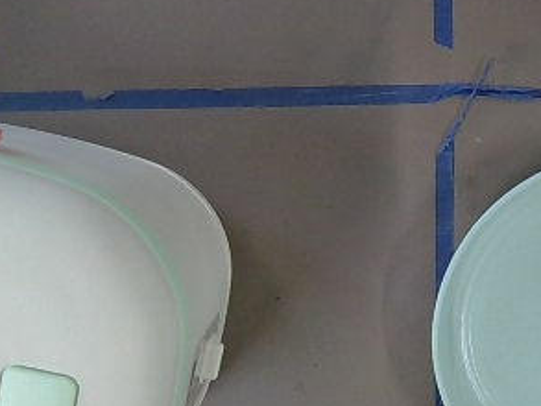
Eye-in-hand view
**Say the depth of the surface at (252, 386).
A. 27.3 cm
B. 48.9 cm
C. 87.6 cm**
B.

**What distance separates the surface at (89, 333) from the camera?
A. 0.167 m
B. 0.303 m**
B.

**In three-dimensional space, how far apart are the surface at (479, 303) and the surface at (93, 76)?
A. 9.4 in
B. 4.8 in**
A.

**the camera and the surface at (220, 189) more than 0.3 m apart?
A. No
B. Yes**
B.

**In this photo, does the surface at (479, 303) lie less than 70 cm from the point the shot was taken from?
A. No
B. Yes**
B.

